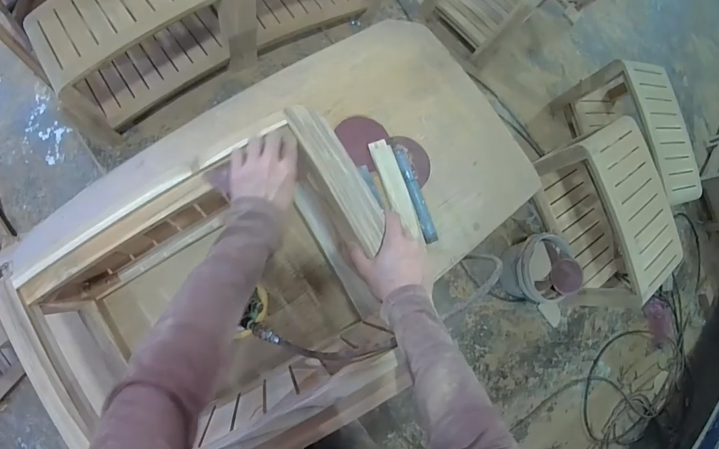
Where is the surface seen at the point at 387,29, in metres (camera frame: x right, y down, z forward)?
(0.088, -0.463, 0.922)

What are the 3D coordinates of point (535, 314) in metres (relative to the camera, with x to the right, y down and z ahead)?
(0.657, 0.300, 1.411)

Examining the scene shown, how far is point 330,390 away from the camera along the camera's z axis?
1.552ft

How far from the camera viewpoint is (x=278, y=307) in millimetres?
766

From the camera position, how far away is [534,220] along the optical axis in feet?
4.498

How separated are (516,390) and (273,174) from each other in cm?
129.0

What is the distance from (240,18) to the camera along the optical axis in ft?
3.263

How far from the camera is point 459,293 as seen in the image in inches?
52.24

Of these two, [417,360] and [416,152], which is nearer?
[417,360]

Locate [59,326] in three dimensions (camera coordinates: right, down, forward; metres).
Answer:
(-0.581, 0.192, 0.647)

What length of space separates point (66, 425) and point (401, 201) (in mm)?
699

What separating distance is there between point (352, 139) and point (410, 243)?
1.281 feet

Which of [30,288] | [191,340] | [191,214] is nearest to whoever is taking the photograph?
[191,340]

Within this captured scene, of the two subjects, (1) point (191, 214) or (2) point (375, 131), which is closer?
(1) point (191, 214)

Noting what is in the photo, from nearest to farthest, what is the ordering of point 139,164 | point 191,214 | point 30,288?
point 30,288 → point 191,214 → point 139,164

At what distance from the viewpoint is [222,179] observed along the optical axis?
1.546 ft

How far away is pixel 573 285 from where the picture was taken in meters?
1.236

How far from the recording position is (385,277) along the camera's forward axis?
0.479m

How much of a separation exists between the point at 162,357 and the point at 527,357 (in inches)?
53.59

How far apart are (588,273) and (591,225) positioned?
0.171m

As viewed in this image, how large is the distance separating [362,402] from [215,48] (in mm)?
1103

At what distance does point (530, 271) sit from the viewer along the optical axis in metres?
1.201
